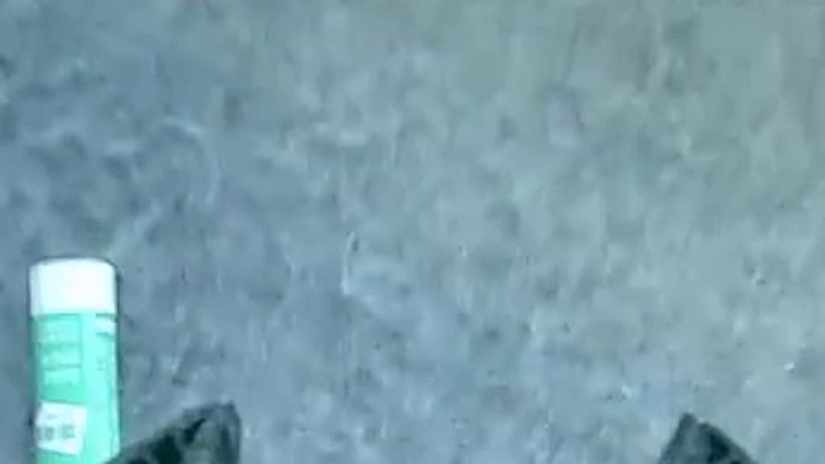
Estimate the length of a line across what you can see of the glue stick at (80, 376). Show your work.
True size ~ 1.9 cm
Opposite edges: (34, 376), (118, 376)
Size in pixels = 118 - 34 = 84 px
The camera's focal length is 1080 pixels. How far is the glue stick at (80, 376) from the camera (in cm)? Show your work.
Depth = focal length * true size / size in pixels = 1080 * 1.9 / 84 = 24.4 cm
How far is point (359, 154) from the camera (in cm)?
27.4
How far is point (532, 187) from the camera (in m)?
0.271
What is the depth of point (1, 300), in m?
0.269
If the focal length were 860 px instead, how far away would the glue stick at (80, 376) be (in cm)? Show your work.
Depth = focal length * true size / size in pixels = 860 * 1.9 / 84 = 19.5 cm
